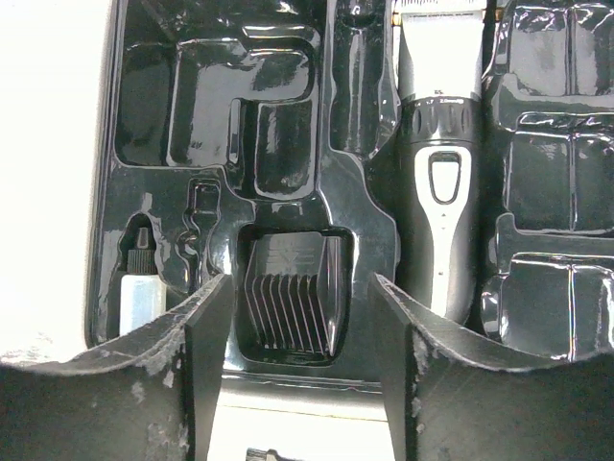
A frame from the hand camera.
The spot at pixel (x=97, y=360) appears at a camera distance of 0.071 metres.
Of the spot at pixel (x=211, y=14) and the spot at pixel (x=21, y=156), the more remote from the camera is the spot at pixel (x=21, y=156).
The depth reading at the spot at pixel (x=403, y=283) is 0.168 metres.
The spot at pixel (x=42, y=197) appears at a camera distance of 0.244 metres.
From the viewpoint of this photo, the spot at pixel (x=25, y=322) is 0.239 metres away.
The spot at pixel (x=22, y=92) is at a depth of 0.250 metres.
